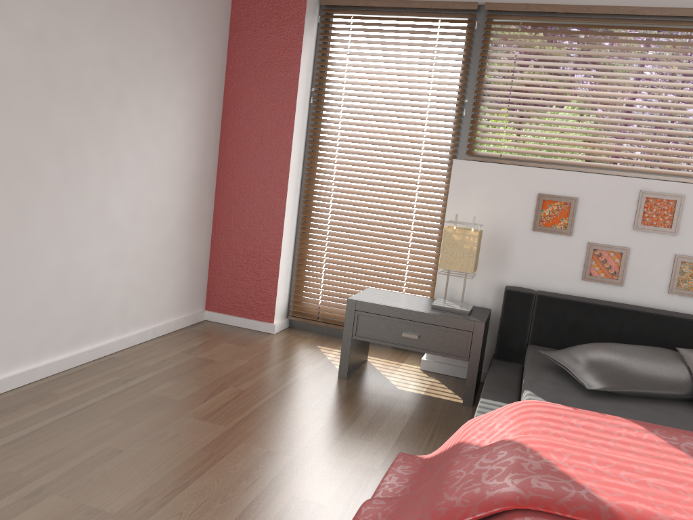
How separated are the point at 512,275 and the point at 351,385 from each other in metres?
1.05

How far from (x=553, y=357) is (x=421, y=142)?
1.57 meters

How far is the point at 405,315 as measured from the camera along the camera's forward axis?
118 inches

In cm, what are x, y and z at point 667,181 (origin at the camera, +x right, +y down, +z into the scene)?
(159, -39, 298)

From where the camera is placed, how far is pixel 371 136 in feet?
12.1

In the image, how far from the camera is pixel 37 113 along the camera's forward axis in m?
2.44

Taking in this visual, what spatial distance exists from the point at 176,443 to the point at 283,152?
201 cm

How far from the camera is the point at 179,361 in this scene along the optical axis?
309 cm

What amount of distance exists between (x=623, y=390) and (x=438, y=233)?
1.55 m

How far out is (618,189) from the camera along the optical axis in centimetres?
305

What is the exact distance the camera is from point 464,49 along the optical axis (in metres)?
3.52

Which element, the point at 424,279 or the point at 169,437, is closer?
the point at 169,437

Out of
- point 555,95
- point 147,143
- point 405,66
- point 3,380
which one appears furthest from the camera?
point 405,66

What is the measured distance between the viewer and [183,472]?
79.1 inches

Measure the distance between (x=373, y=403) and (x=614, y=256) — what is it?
4.77ft

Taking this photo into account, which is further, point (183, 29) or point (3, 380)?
point (183, 29)

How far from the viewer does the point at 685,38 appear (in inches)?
123

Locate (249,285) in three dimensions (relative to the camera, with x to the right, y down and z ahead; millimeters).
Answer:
(-623, 163, 3849)

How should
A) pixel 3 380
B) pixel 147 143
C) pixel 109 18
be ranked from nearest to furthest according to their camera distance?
1. pixel 3 380
2. pixel 109 18
3. pixel 147 143

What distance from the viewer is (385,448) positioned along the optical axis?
237 centimetres

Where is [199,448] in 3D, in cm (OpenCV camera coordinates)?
(-53, 69, 219)

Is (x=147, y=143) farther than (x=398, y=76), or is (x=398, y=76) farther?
(x=398, y=76)

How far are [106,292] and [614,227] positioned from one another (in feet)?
8.52
